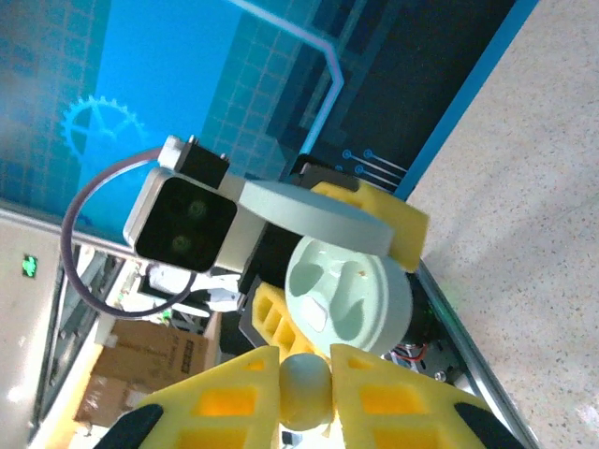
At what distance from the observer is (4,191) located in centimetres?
71.8

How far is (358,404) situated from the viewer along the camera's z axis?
2.46 inches

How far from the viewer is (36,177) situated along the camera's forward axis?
0.71m

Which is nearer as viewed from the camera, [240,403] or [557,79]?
[240,403]

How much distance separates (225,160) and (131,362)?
1.91m

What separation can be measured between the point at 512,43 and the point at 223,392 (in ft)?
2.30

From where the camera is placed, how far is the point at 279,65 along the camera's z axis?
64.5cm

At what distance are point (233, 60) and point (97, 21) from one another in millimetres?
220

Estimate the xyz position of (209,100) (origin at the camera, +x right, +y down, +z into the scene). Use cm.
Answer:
(-16.7, -23.2, 66.4)

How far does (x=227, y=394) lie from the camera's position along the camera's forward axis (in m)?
0.07

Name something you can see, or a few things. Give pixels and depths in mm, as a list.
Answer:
- mint green earbud (306, 387): 82 mm

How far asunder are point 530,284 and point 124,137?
2.270 ft

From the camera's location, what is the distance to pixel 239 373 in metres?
0.07

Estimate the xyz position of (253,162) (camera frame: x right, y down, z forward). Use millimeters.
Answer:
(-95, -132, 732)

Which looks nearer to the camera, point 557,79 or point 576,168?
point 576,168

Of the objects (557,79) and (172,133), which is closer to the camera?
(557,79)

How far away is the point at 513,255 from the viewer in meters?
0.45

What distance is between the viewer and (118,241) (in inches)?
31.11
